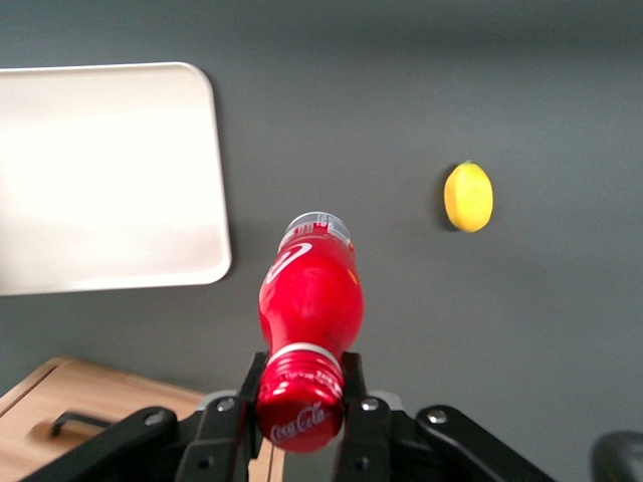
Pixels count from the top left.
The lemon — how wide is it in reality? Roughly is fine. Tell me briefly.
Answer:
Looks like 5 centimeters.
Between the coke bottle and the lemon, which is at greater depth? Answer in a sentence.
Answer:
The lemon lies farther out.
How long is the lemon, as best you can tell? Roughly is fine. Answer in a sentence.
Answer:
That's around 9 centimeters.
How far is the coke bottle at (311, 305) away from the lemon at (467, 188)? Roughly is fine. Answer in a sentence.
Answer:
The distance is about 36 centimeters.
